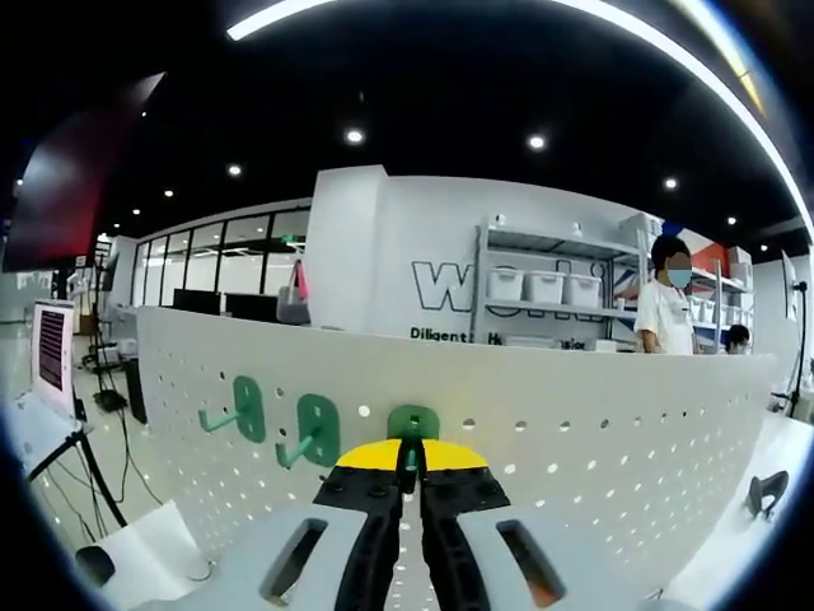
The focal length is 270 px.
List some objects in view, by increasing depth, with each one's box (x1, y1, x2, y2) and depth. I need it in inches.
- green plastic hook: [198, 377, 266, 443]; 5.5 in
- white storage bin: [563, 275, 602, 309]; 70.6 in
- black office monitor: [172, 289, 220, 316]; 73.5 in
- white storage bin: [525, 271, 566, 304]; 73.6 in
- white storage bin: [487, 267, 524, 300]; 76.0 in
- metal shelving rack: [471, 223, 647, 344]; 82.5 in
- black office monitor: [225, 294, 279, 323]; 121.4 in

